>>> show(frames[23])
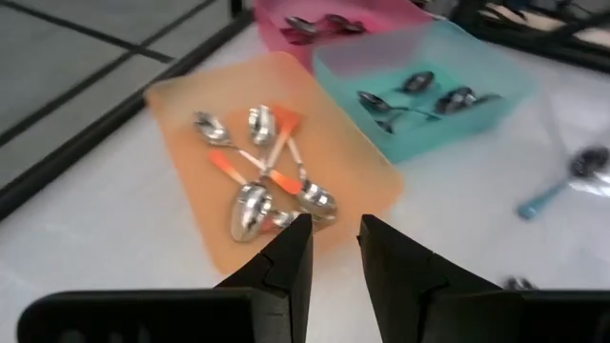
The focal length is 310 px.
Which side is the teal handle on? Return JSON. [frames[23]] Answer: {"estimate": "right"}
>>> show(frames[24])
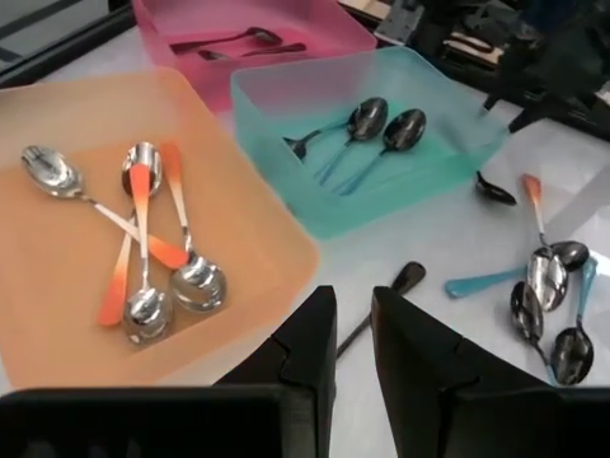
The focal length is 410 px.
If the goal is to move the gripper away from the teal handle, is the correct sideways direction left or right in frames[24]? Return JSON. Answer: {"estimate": "left"}
